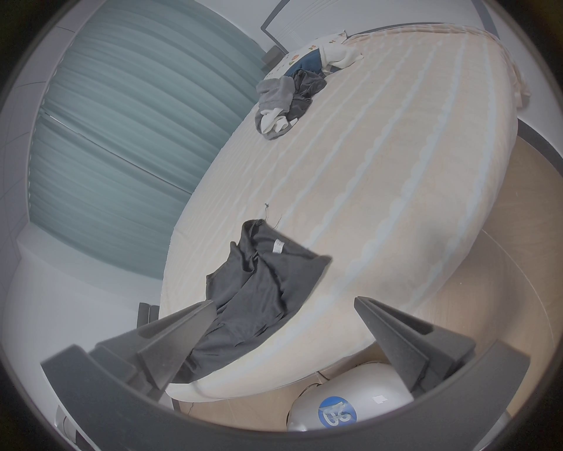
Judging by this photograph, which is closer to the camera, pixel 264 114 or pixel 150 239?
pixel 264 114

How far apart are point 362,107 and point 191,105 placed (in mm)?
1594

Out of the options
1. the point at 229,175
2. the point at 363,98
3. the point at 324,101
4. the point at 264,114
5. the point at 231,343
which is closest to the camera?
the point at 231,343

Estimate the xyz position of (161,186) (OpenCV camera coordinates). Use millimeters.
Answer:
(-1320, -433, 1378)

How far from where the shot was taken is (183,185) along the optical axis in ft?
4.890

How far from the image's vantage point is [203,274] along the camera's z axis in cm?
43.4

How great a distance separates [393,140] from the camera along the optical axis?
174 millimetres

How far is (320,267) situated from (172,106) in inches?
70.25

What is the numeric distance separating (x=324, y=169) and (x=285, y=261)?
0.556 ft

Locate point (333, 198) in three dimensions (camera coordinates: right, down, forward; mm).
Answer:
(78, -41, 220)

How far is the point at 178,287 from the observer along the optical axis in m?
0.595

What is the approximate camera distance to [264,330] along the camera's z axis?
19.7 centimetres

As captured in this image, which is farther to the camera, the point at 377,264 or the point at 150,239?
the point at 150,239

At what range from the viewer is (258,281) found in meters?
0.238

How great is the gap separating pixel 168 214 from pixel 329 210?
199.0 centimetres

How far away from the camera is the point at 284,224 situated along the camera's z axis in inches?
10.70

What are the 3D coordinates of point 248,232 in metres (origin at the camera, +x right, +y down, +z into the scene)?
(-0.067, 0.015, 0.311)

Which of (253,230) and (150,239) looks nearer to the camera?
(253,230)

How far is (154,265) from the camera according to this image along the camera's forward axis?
1.856 meters

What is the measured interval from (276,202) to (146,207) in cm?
192.6

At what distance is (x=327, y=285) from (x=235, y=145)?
92.6cm

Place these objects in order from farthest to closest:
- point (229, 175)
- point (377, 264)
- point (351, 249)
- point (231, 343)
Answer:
point (229, 175) > point (231, 343) > point (351, 249) > point (377, 264)

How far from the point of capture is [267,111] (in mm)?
392
